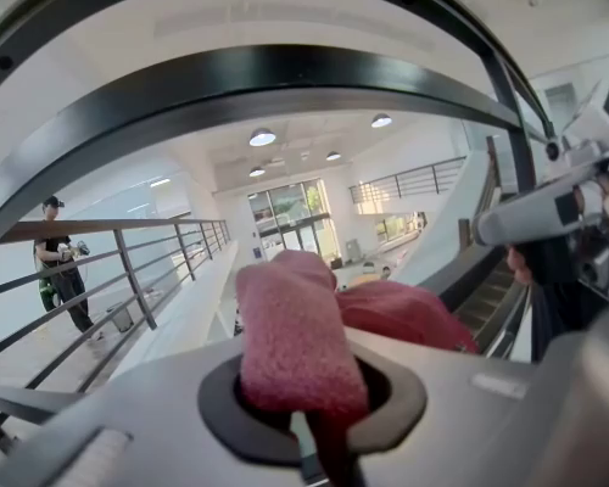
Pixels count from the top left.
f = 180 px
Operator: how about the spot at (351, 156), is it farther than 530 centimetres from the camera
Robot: yep
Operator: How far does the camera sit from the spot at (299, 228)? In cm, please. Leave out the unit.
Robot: 775
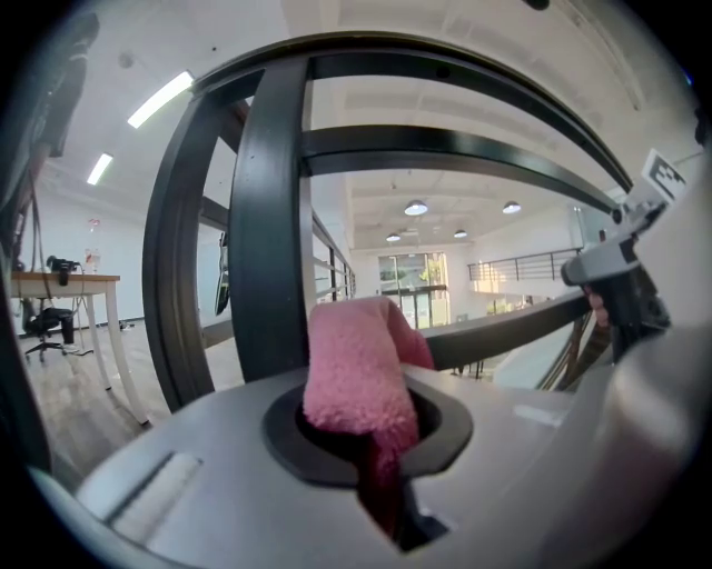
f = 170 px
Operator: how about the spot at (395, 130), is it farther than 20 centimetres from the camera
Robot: nope
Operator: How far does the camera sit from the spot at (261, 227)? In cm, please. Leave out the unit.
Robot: 11
